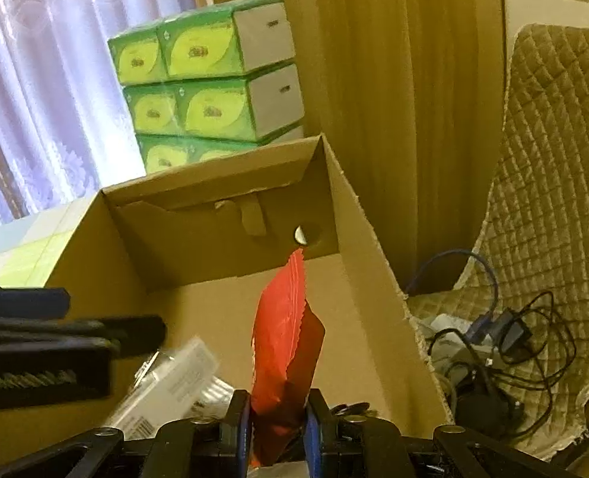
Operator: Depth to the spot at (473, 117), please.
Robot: 0.785 metres
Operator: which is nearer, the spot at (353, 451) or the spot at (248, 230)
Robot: The spot at (353, 451)
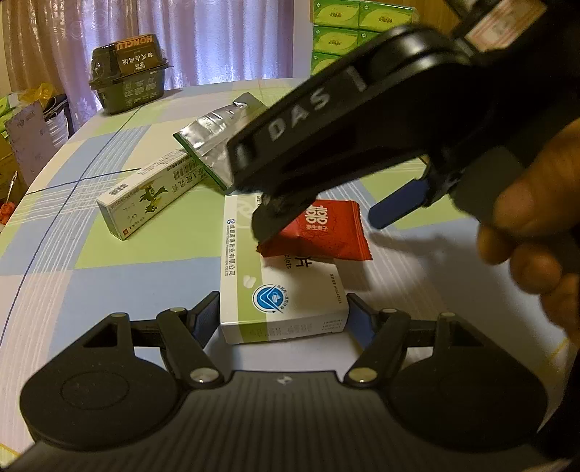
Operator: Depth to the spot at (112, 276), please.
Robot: 0.185 metres
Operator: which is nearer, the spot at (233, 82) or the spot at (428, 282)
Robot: The spot at (428, 282)
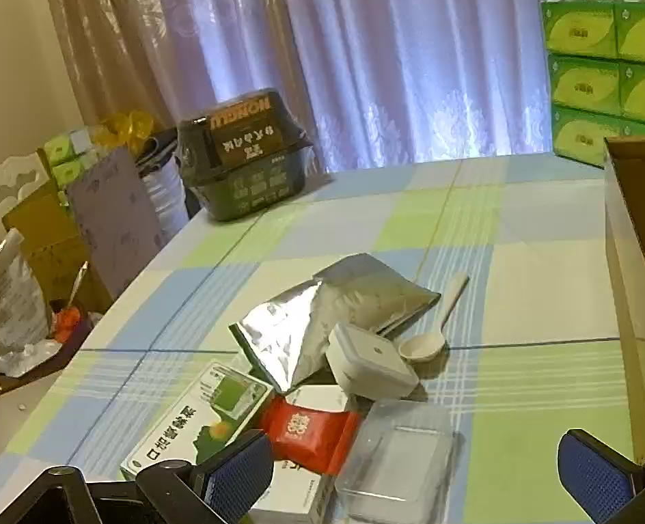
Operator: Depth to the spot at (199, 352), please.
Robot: 0.525 metres
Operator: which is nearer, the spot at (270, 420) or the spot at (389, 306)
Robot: The spot at (270, 420)
